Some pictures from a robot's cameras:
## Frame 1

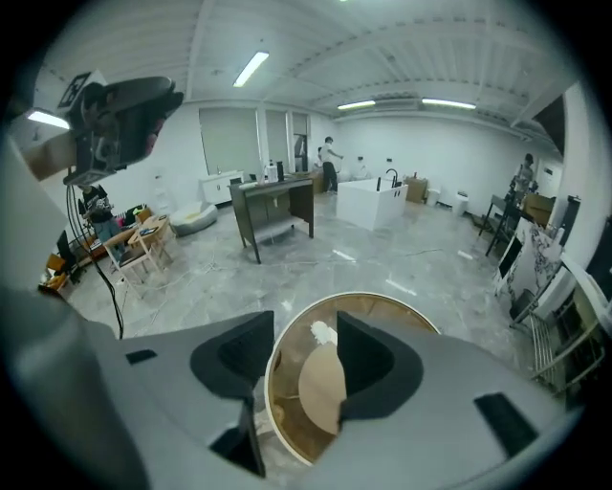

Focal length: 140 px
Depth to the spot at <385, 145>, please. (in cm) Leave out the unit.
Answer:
356
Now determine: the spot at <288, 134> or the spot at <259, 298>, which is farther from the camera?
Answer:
spot at <288, 134>
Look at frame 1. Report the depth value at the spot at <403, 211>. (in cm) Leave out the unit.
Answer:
259
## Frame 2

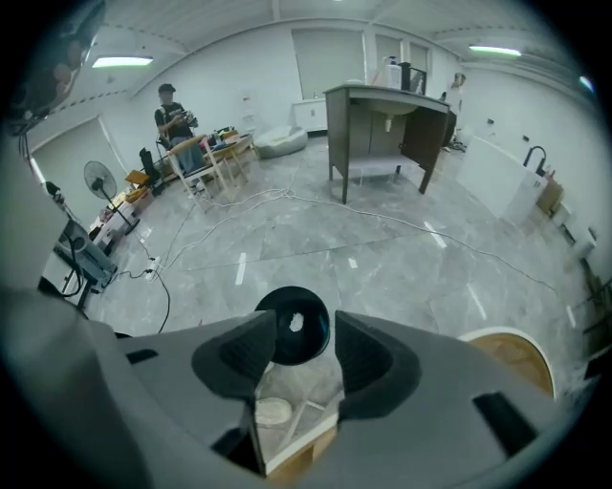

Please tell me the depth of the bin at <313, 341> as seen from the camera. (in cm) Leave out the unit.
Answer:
46
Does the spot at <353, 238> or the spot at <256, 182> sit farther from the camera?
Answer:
spot at <256, 182>
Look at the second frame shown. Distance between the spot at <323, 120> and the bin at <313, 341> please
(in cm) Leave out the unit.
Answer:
345
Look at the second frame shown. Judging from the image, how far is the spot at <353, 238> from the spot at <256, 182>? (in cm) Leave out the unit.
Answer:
128
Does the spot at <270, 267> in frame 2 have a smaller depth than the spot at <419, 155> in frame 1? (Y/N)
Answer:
Y
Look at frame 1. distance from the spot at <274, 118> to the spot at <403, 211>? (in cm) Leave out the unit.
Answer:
414
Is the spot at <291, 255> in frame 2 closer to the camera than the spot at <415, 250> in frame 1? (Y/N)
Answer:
Y
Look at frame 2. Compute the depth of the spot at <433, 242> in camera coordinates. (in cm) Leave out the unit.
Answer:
69
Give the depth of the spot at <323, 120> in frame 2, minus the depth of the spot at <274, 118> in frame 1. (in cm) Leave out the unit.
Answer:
-91
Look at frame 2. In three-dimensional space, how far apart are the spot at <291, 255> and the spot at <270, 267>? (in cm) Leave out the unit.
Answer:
13
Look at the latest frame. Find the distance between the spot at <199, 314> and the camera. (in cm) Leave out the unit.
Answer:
61
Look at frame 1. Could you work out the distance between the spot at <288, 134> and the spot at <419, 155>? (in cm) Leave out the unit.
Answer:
381
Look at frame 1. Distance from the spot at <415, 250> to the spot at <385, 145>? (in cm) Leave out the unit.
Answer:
389
